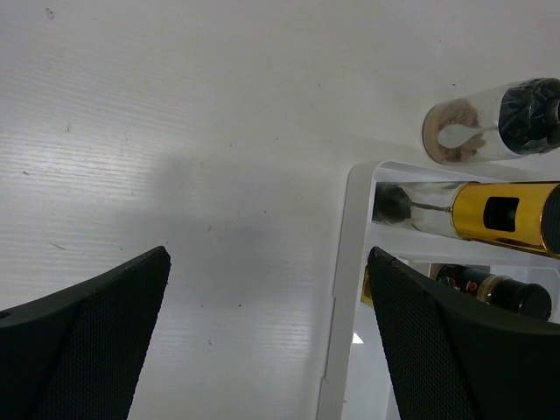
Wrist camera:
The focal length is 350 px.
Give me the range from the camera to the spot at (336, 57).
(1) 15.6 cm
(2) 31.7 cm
(2)
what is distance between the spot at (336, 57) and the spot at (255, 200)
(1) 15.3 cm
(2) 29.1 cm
(1)
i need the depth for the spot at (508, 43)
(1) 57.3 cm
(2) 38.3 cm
(2)
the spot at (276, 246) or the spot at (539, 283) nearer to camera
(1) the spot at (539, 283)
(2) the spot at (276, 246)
(2)
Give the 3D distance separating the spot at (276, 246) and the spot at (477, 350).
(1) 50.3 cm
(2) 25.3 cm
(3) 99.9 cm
(2)
